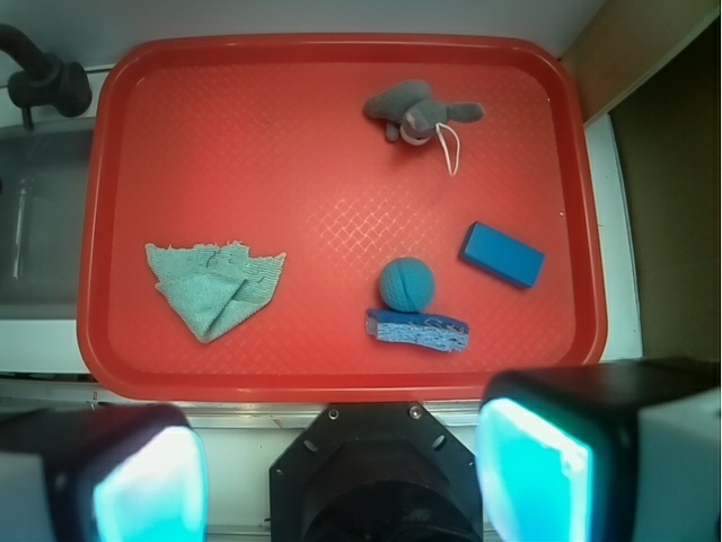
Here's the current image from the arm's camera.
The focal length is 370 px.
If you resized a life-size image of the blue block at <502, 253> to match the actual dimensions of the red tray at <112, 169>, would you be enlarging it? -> Yes.
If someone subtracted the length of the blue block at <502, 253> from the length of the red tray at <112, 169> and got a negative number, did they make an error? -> Yes.
